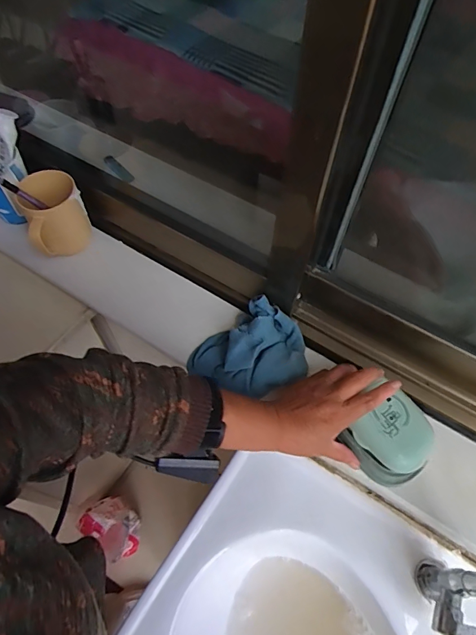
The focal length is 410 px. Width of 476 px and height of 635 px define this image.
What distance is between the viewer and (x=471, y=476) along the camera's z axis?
51.1 centimetres

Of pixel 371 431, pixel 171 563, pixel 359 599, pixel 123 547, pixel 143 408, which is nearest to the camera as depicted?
pixel 143 408

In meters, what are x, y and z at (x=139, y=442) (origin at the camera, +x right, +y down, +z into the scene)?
(-0.093, 0.118, 0.384)

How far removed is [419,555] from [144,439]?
0.412m

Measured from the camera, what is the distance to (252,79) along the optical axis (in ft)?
4.738

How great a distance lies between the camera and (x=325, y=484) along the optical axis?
568 millimetres

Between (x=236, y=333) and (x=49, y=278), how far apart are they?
0.337 m

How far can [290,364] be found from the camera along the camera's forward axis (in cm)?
53.5

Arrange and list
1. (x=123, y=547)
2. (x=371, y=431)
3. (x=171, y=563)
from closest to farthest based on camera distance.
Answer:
(x=371, y=431) < (x=171, y=563) < (x=123, y=547)

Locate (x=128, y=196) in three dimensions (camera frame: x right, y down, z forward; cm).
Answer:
(-16.3, -18.1, 60.7)

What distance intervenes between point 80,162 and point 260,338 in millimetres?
442

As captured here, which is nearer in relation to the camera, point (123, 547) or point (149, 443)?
point (149, 443)

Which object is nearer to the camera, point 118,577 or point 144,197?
point 144,197

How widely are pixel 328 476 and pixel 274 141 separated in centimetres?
130.4

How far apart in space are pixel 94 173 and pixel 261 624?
2.438 ft

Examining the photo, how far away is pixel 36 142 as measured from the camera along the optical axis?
656mm

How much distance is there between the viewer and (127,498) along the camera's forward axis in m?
1.173

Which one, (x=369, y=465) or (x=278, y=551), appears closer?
(x=369, y=465)

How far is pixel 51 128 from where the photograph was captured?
0.646 meters

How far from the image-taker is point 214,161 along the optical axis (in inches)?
68.60

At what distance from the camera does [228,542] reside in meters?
0.543

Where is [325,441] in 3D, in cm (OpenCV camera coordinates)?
(9.8, 14.0, 45.9)

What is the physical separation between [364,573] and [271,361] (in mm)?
294
